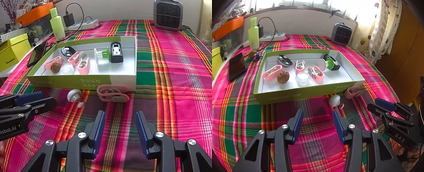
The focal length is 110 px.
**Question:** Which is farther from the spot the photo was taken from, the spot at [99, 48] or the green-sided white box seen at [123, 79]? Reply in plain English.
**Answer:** The more distant is the spot at [99, 48].

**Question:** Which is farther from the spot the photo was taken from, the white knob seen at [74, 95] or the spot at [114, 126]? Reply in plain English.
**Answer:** The more distant is the white knob seen at [74, 95].

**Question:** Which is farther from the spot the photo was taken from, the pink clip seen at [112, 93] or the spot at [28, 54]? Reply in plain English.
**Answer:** The more distant is the spot at [28, 54].

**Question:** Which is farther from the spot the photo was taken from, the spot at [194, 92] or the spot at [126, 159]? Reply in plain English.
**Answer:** The more distant is the spot at [194, 92].

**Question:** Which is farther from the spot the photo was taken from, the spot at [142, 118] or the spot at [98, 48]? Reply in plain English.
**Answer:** The more distant is the spot at [98, 48].

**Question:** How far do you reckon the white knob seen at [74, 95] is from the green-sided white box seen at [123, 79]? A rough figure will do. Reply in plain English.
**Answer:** approx 8cm

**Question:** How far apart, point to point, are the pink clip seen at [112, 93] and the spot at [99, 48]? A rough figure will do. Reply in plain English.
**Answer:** Approximately 17cm.

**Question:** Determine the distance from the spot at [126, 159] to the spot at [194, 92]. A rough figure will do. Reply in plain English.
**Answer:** Somewhere around 16cm.

